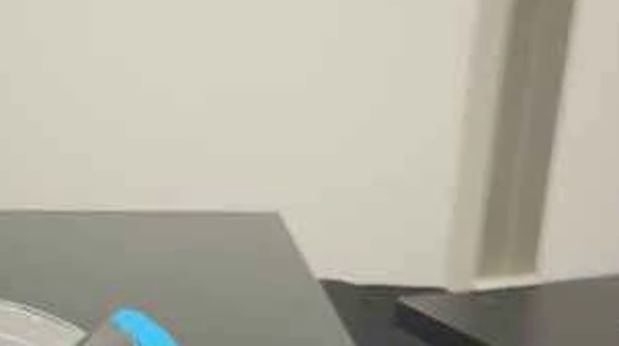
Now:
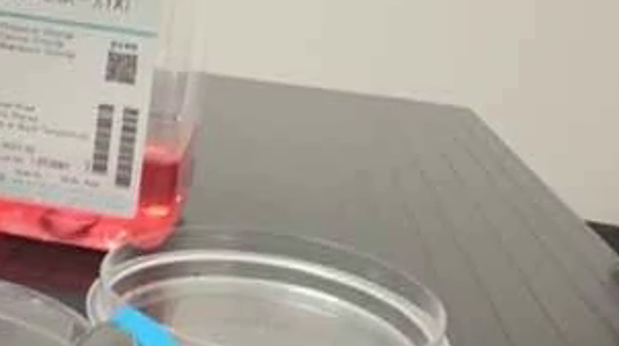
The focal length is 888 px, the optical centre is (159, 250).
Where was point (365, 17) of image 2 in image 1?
[195, 122]
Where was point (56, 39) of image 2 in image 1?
out of view
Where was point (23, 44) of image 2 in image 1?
out of view
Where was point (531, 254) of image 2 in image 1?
out of view
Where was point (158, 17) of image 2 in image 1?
out of view
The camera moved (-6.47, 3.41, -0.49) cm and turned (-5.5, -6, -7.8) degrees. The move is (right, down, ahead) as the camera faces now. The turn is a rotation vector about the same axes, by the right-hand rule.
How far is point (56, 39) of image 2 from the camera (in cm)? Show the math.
Same point in image 1: out of view, so can't triangulate
Depth ≈ 27.8 cm
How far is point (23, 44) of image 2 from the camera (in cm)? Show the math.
Same point in image 1: out of view, so can't triangulate
Depth ≈ 28.0 cm
